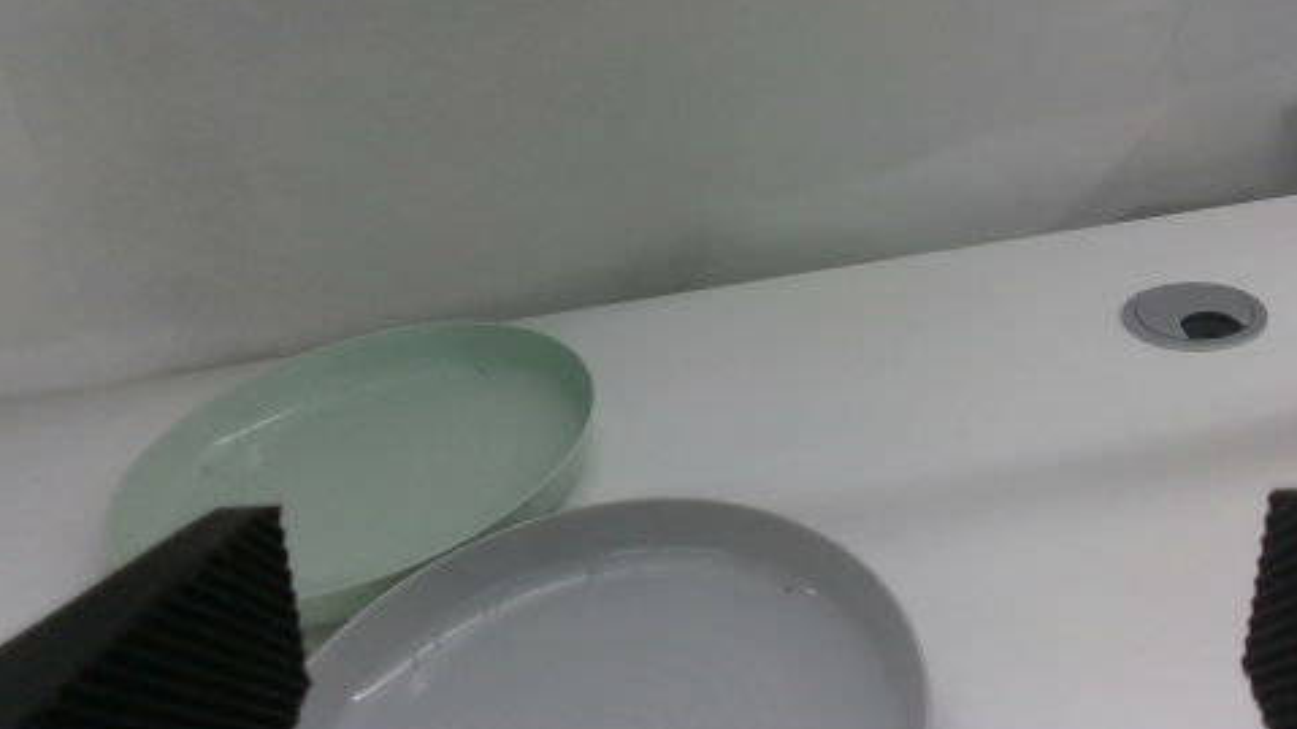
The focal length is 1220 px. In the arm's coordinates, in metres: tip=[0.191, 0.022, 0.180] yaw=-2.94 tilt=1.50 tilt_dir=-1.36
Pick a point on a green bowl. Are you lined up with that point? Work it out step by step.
Green bowl: at (369, 462)
Going straight down, the gripper lands: below the image
Error right in the image ~ -0.179 m
Error up in the image ~ 0.336 m
Image right, in the arm's axes = (cos(yaw), sin(yaw)) = (cos(-2.94), sin(-2.94)) = (-0.980, -0.200)
Image up, in the arm's axes = (-sin(yaw), cos(yaw)) = (0.200, -0.980)
Move = error right * image right + error up * image up = -0.179 * (-0.980, -0.200) + 0.336 * (0.200, -0.980) = (0.243, -0.293) m
Target = tip + move = (0.191, 0.022) + (0.243, -0.293) = (0.434, -0.271) m
Length of the move = sqrt(0.243**2 + (-0.293)**2) = 0.381 m
Lined up (within 0.02 m)? 0.381 >= 0.02, so no
